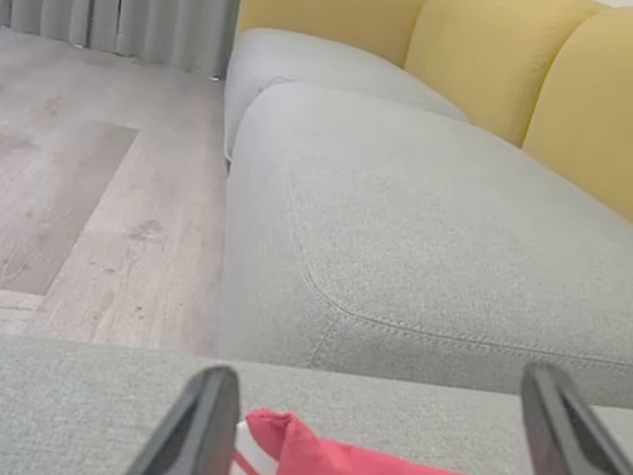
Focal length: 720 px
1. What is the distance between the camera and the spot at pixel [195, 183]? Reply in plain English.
From the viewpoint of this photo, the spot at pixel [195, 183] is 1.88 m away.
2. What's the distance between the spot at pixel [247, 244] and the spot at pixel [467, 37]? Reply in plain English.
Straight-line distance, the spot at pixel [247, 244] to the spot at pixel [467, 37]: 1.47 m.
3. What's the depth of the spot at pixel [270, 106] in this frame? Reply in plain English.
From the lens, the spot at pixel [270, 106] is about 1.30 m away.
